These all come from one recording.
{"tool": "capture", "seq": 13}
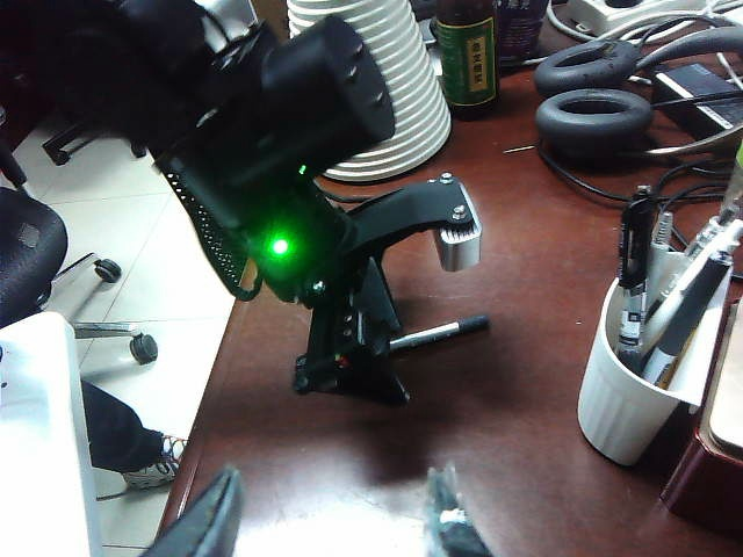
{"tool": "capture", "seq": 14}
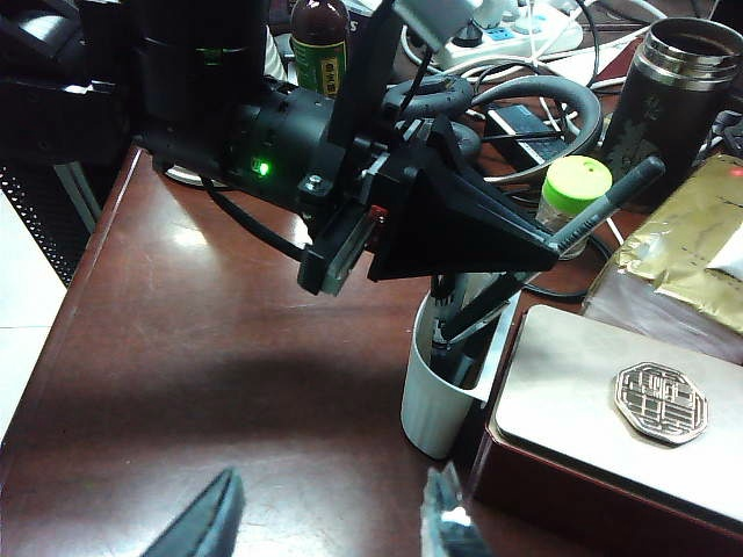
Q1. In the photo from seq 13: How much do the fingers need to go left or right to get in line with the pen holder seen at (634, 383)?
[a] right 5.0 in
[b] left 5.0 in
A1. a

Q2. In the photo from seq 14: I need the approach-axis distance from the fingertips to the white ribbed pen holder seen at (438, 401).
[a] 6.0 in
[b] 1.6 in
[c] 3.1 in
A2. a

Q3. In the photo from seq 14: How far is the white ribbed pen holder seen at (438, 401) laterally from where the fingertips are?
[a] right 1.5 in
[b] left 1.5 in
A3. a

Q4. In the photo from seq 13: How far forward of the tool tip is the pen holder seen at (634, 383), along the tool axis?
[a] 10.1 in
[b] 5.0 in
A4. b

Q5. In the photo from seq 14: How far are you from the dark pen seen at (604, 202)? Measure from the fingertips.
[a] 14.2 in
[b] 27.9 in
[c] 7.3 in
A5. c

